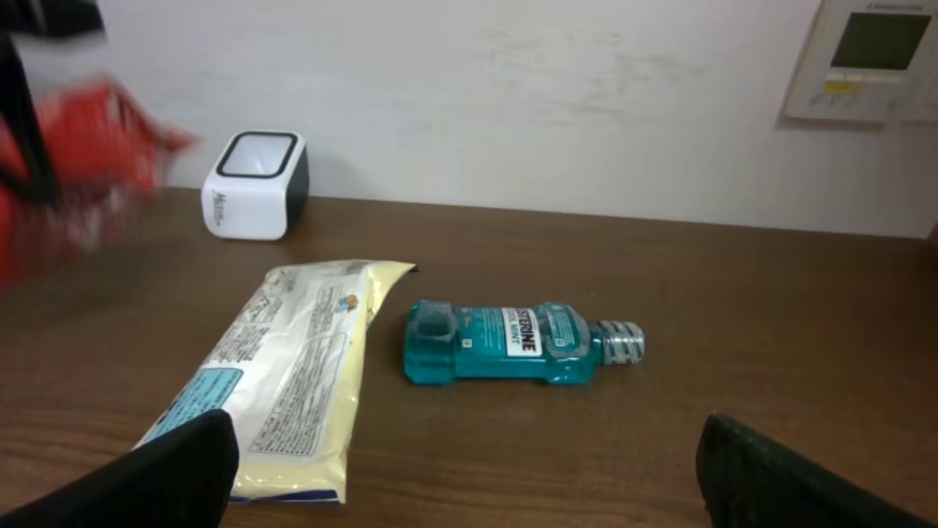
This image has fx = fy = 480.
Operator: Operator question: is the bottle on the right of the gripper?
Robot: yes
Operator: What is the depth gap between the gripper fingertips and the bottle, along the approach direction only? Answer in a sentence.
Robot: Depth-wise, along the approach, the bottle lies in front of the fingers by 0.208 m.
